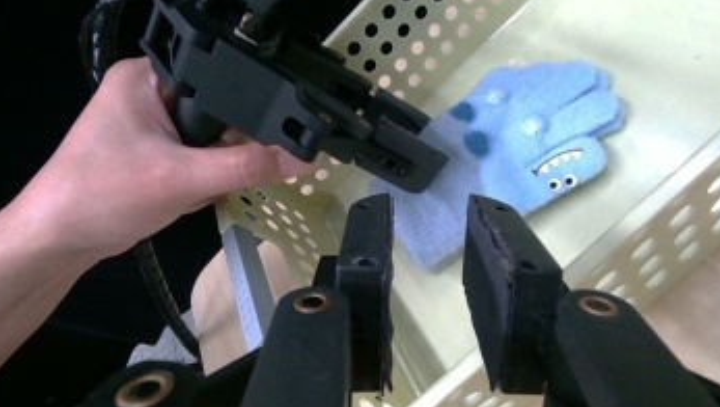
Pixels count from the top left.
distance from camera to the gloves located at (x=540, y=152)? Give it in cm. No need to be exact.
22 cm
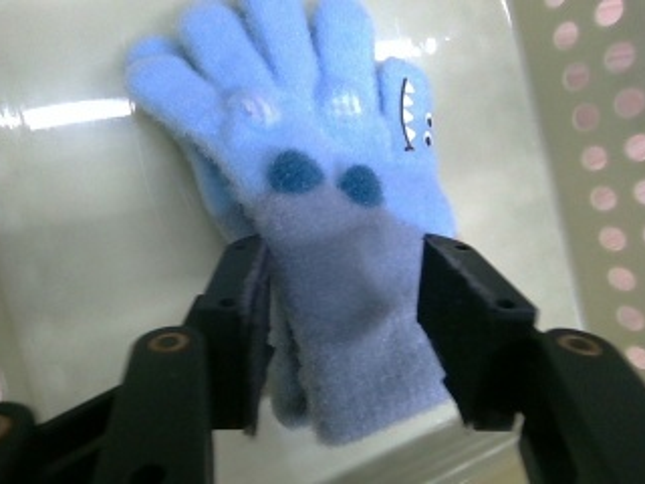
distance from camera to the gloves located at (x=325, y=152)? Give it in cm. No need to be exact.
12 cm
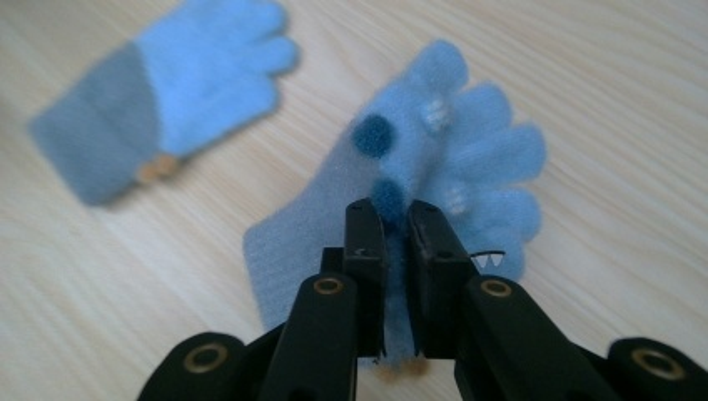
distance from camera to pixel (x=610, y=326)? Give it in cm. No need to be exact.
16 cm
